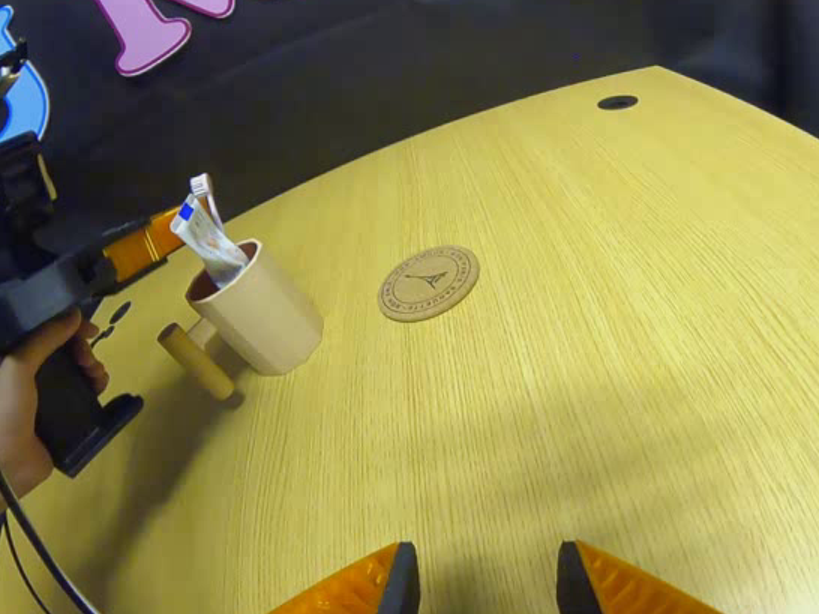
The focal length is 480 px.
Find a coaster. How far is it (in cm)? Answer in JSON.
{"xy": [428, 284], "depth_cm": 39.1}
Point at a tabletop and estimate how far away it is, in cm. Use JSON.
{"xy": [656, 389], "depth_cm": 25.4}
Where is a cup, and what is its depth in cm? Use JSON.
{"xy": [260, 308], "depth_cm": 34.3}
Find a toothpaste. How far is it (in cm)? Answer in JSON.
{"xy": [207, 233], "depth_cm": 30.8}
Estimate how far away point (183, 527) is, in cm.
29.9
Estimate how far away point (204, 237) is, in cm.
30.4
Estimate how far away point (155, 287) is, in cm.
65.4
